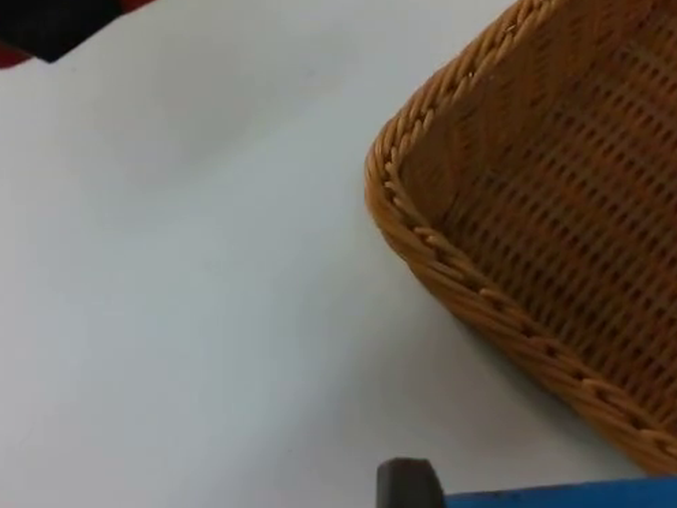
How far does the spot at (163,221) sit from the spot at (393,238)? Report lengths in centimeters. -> 11.2
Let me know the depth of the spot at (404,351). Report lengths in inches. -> 13.5
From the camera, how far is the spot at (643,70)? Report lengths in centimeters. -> 39.9
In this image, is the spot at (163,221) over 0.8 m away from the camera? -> no
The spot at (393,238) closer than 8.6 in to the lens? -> no
